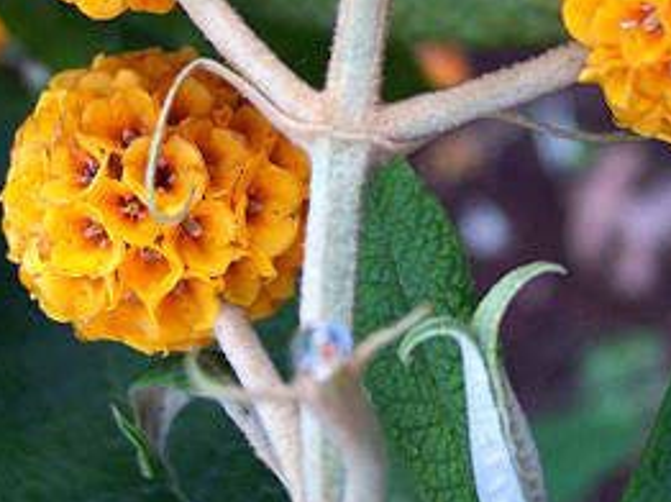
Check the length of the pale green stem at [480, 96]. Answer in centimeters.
1.3 centimetres.
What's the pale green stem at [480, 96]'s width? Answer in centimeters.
0.2 centimetres.
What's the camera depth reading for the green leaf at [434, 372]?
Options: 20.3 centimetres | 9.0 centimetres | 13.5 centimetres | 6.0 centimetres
20.3 centimetres
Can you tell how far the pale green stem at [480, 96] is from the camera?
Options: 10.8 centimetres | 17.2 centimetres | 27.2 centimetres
17.2 centimetres
